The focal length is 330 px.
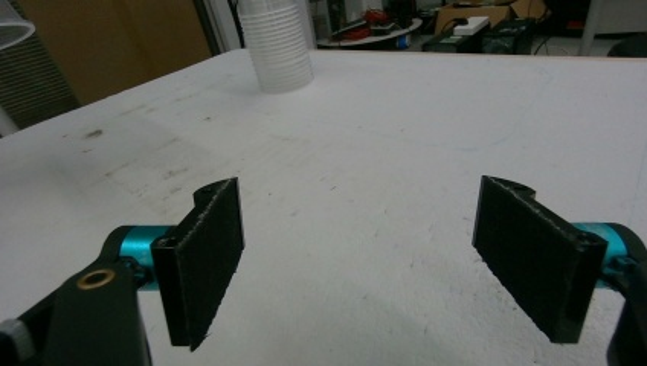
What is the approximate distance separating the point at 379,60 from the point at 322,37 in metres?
2.760

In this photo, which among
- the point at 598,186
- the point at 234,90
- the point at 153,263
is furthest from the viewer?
the point at 234,90

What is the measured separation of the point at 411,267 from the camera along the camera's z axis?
159mm

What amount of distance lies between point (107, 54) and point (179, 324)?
72.10 inches

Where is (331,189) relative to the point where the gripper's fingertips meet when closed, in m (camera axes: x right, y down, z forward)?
(-0.003, -0.002, 0.109)

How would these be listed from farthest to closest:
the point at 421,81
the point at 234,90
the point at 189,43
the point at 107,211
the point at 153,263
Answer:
the point at 189,43 > the point at 234,90 > the point at 421,81 > the point at 107,211 > the point at 153,263

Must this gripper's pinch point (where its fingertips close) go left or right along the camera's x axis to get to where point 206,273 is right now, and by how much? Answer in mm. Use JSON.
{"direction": "left", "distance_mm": 36}

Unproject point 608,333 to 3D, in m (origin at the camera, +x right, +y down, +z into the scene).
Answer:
(0.101, 0.053, 0.117)

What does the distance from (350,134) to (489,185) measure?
0.626 feet

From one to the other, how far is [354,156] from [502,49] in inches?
58.22

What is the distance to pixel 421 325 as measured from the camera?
0.134 meters

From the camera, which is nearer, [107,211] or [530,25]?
[107,211]

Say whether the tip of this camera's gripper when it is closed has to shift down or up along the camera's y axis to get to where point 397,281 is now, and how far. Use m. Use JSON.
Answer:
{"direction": "down", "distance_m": 0.039}

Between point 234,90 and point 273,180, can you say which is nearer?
point 273,180

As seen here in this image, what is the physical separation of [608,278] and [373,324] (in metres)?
0.090

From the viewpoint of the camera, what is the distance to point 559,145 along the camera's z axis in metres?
0.215

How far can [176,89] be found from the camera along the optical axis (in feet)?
1.676

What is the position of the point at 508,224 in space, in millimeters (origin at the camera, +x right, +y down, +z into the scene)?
(49, 11, 87)

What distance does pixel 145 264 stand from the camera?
0.071m

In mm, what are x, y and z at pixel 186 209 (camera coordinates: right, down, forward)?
(-96, 19, 234)

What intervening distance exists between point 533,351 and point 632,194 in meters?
0.112

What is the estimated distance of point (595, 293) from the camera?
11.3 centimetres

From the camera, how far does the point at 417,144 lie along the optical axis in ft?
0.817

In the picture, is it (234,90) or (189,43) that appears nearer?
(234,90)

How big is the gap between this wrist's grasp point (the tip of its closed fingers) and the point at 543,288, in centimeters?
5.9

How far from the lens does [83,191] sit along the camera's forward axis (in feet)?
0.943

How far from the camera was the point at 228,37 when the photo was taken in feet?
6.758
